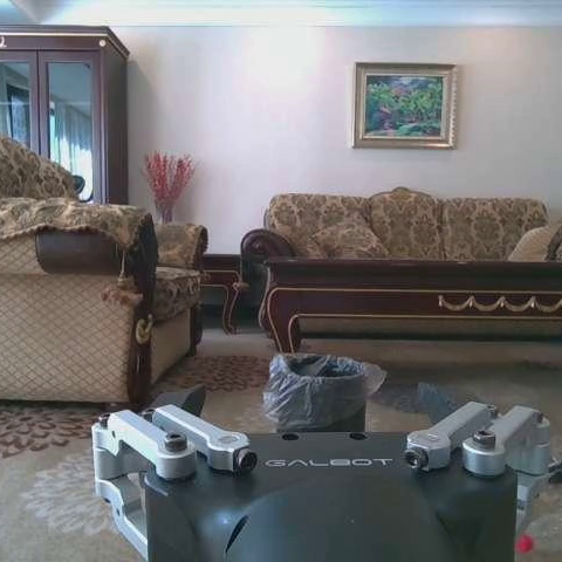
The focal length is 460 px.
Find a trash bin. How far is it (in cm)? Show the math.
Location: (315, 392)
Edge pixels: (264, 392), (372, 392)
Span in pixels = 372 - 264 = 108 px
Actual span: about 25.2 cm
Depth = focal length * actual span / span in pixels = 460 * 25.2 / 108 = 107.3 cm
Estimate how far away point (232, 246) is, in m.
3.70
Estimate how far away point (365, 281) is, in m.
1.63
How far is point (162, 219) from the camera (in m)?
3.38
